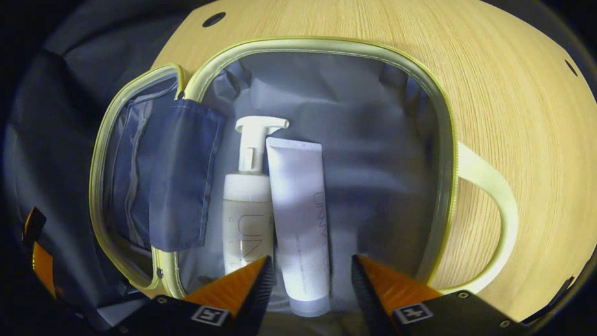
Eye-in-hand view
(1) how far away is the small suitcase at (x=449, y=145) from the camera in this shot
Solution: 10.1cm
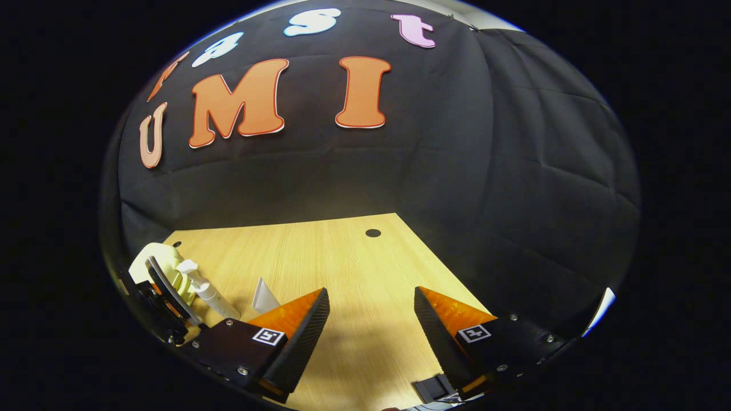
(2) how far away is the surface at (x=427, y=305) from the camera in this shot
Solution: 10.9cm
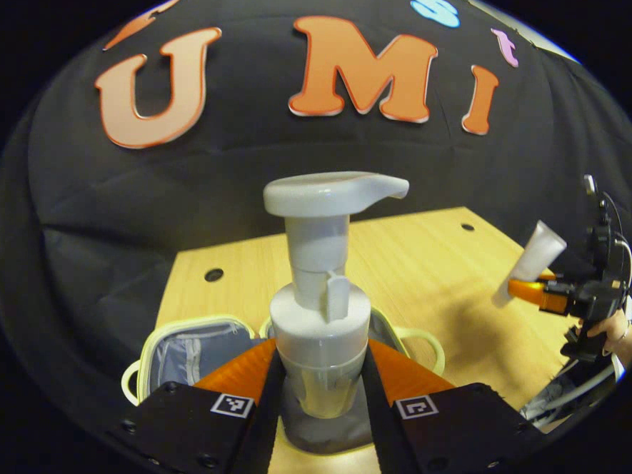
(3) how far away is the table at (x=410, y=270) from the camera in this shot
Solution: 53.8cm
